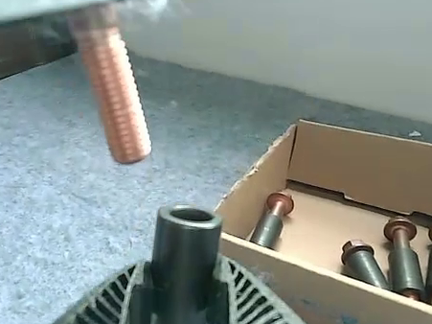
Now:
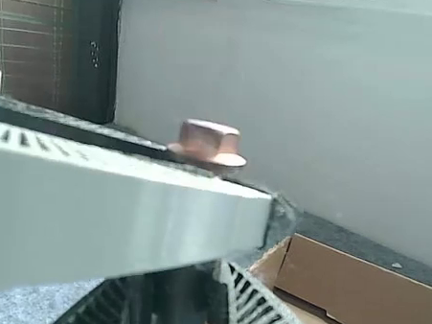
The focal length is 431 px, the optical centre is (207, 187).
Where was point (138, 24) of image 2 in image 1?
out of view
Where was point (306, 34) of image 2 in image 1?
out of view
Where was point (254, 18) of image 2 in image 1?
out of view
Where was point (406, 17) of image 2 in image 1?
out of view
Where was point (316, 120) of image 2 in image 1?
out of view
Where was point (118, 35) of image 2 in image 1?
out of view
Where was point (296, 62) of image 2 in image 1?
out of view
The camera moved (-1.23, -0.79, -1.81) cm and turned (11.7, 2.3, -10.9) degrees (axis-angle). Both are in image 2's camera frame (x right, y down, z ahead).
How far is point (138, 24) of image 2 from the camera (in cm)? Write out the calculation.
Same point in image 1: out of view, so can't triangulate
Estimated depth ≈ 70.2 cm
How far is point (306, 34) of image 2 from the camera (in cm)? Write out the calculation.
Same point in image 1: out of view, so can't triangulate
Estimated depth ≈ 50.7 cm
